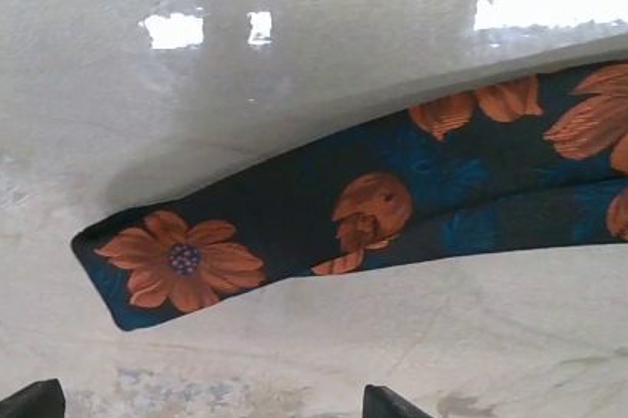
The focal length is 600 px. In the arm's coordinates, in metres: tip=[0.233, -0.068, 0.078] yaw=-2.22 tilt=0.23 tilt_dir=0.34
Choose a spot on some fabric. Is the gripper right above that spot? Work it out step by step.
Fabric: pixel (601, 154)
Spot straight below the gripper: (239, 297)
Gap right in the picture ~ 0.089 m
Gap up in the picture ~ 0.046 m
Picture right, in the arm's axes = (cos(yaw), sin(yaw)) = (cos(-2.22), sin(-2.22)) = (-0.605, -0.797)
Picture up, in the arm's axes = (-sin(yaw), cos(yaw)) = (0.797, -0.605)
Move = gap right * picture right + gap up * picture up = 0.089 * (-0.605, -0.797) + 0.046 * (0.797, -0.605) = (-0.017, -0.099) m
Goal = tip + move = (0.233, -0.068) + (-0.017, -0.099) = (0.216, -0.167) m
Length of the move = sqrt((-0.017)**2 + (-0.099)**2) = 0.100 m
Lined up (within 0.02 m)? 0.100 >= 0.02, so no
